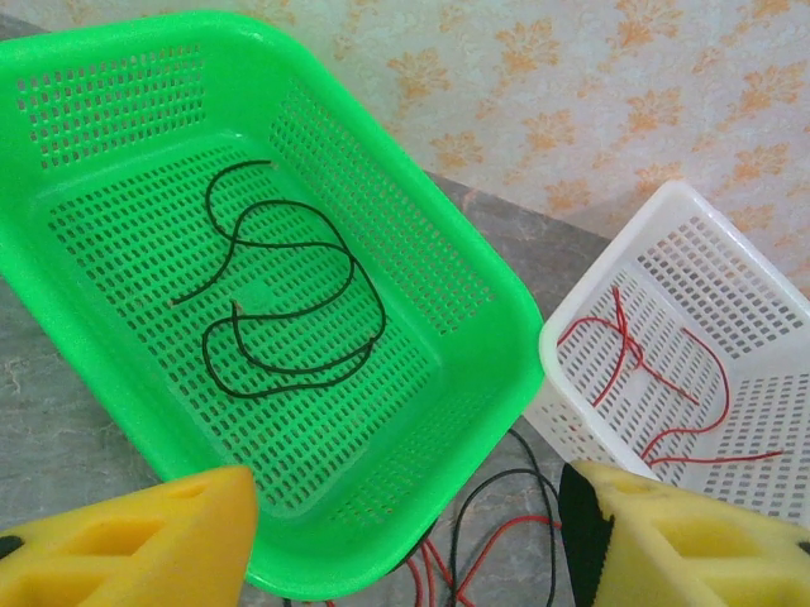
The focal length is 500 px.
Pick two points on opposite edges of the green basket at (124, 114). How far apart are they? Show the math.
Real size ~ 37.2 cm
Opposite edges: (48, 35), (446, 503)
Size in pixels = sqrt((446 - 48)**2 + (503 - 35)**2) = 614 px
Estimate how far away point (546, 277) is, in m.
0.540
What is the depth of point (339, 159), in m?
0.411
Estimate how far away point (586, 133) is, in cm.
49.0
